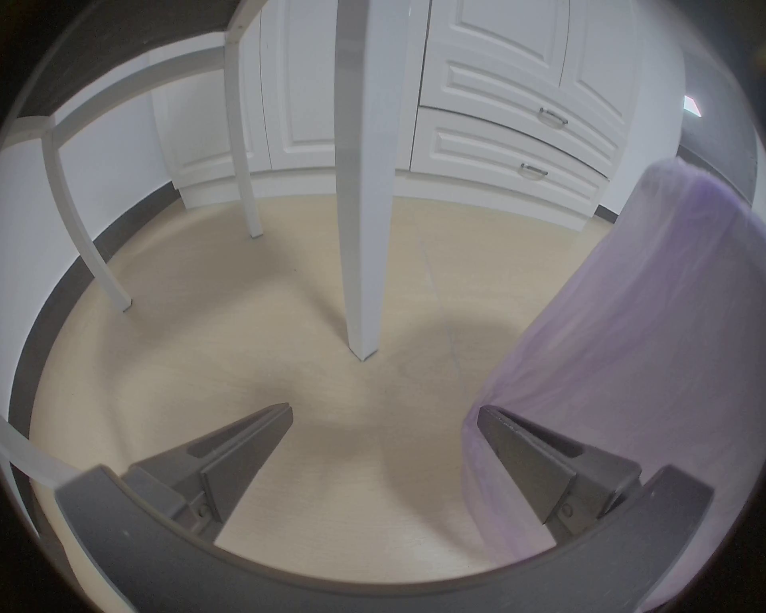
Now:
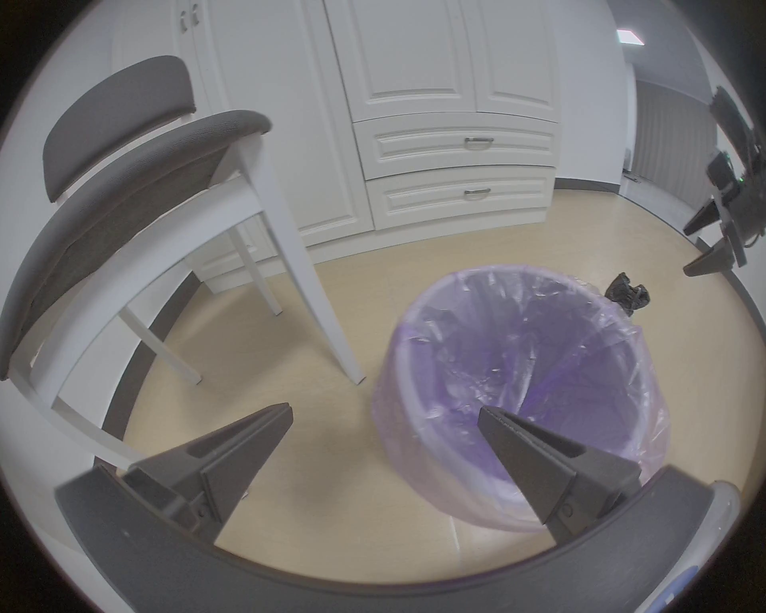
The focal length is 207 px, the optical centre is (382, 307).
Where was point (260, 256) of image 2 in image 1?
[257, 166]
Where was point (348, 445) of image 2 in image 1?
[334, 470]
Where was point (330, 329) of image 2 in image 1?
[374, 212]
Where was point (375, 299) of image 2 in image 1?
[399, 246]
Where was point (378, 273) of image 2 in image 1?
[404, 219]
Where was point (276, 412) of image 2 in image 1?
on the gripper
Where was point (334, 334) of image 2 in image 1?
[374, 232]
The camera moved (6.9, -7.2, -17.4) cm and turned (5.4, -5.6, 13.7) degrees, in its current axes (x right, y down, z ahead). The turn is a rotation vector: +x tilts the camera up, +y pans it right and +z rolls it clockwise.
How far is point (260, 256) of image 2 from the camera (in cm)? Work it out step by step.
Same point in image 1: (257, 166)
Lens distortion: too large to triangulate
Depth by eye ~ 72.4 cm
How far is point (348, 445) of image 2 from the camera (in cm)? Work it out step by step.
Same point in image 1: (334, 470)
Lens distortion: too large to triangulate
Depth by eye ~ 31.7 cm
